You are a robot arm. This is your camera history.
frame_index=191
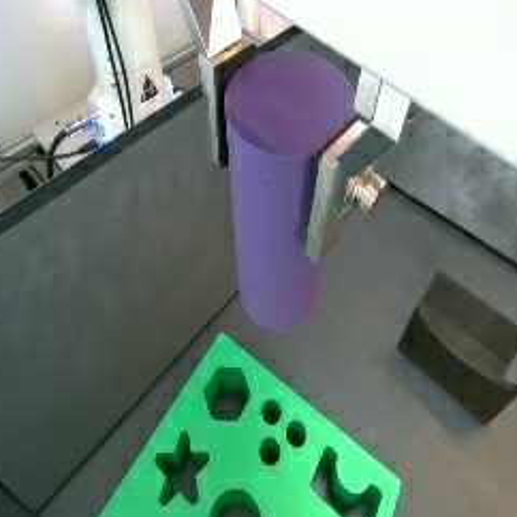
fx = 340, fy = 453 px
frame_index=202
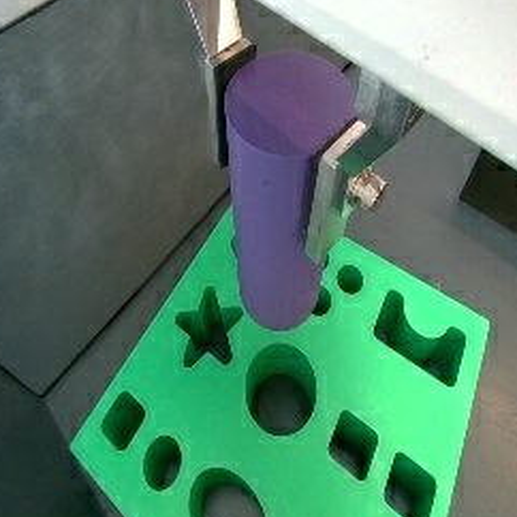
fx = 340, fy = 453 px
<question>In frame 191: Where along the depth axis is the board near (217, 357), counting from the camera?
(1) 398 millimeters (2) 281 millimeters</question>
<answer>1</answer>
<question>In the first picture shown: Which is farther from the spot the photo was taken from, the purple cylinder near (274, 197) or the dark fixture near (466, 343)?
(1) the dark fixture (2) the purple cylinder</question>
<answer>1</answer>
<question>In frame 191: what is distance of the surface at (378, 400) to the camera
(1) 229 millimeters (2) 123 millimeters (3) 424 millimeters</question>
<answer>3</answer>
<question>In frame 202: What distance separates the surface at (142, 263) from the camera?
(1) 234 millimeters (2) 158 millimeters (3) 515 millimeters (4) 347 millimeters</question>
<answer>4</answer>
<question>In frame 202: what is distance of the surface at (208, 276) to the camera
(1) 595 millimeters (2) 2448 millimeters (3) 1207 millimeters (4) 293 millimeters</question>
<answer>4</answer>
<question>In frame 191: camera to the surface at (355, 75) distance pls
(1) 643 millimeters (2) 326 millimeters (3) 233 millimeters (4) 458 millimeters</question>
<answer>1</answer>
